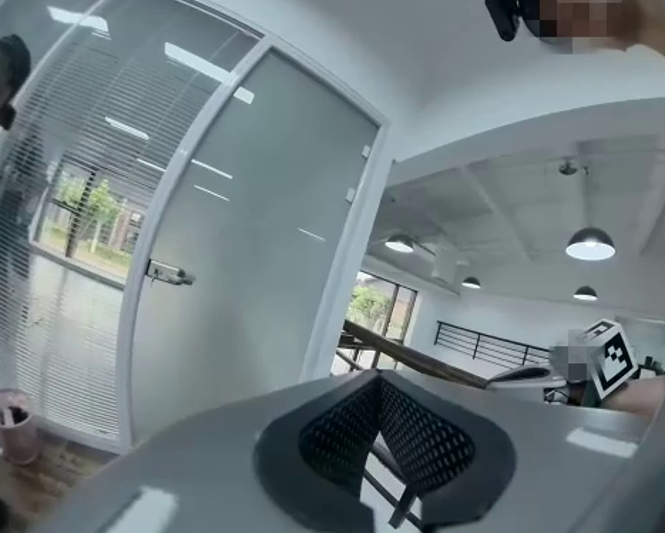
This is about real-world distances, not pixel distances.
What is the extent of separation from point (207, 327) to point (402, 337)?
625.2 cm

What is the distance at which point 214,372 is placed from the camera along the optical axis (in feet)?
3.221

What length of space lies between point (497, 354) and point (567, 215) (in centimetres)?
408.6

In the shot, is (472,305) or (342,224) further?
(472,305)

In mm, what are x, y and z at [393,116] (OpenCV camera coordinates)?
(395, -1083, 1300)

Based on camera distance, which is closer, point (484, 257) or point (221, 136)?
point (221, 136)

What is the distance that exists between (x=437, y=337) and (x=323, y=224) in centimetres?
649.0

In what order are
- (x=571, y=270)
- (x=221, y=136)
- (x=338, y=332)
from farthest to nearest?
(x=571, y=270) > (x=338, y=332) > (x=221, y=136)

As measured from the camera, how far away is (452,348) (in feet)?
18.450

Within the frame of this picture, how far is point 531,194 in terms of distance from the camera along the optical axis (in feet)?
7.862

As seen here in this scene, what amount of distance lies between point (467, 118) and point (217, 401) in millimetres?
2072

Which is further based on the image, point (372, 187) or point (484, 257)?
point (484, 257)

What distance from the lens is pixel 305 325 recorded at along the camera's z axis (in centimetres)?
118.8

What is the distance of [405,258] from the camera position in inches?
213.16

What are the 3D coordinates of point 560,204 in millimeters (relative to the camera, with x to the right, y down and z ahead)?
(3626, -1044, 2195)

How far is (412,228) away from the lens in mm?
4821

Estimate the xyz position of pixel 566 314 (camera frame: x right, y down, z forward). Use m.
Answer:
(5.790, 1.276, 3.382)

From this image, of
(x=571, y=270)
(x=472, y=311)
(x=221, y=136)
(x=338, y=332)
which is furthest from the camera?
(x=472, y=311)

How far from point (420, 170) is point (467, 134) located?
1.501ft

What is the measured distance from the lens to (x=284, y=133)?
104.4 centimetres

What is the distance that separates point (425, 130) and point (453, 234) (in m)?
4.152

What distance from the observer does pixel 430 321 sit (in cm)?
621.3

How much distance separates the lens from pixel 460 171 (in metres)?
2.607
